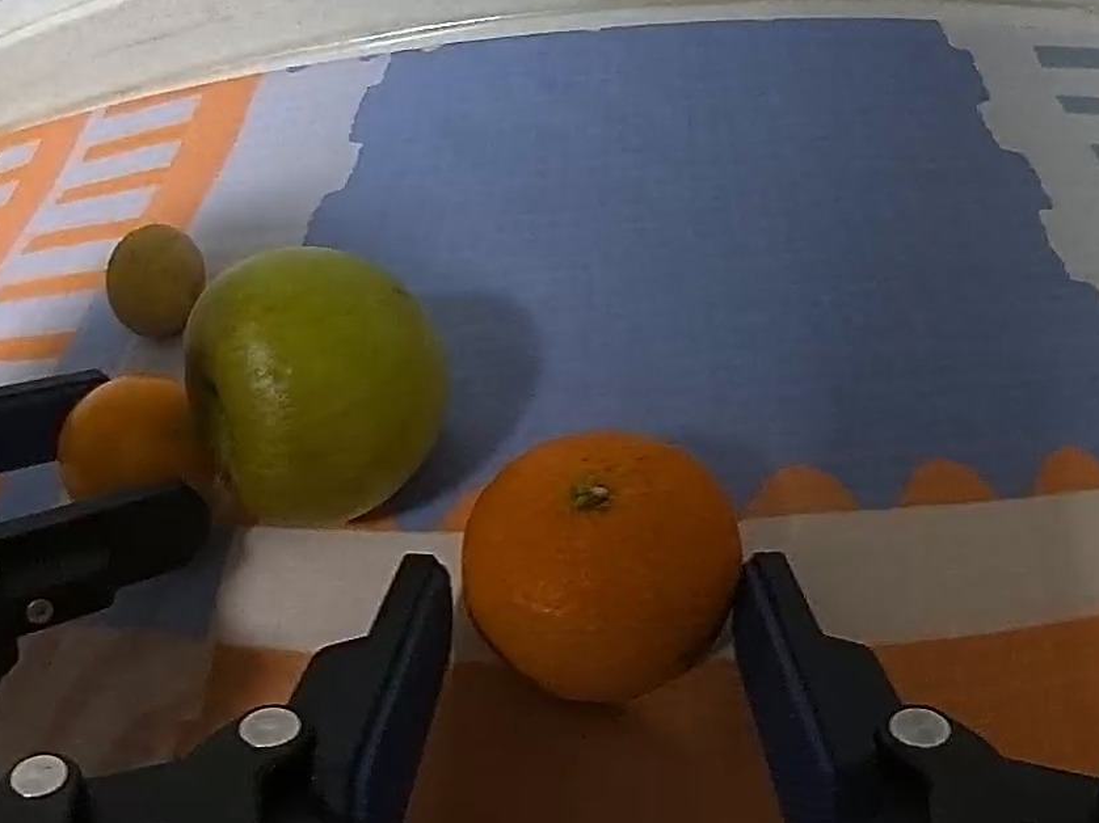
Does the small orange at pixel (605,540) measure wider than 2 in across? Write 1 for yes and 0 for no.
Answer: 0
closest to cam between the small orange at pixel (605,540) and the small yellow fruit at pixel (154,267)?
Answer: The small orange
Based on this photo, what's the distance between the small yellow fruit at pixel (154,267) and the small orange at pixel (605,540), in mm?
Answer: 137 mm
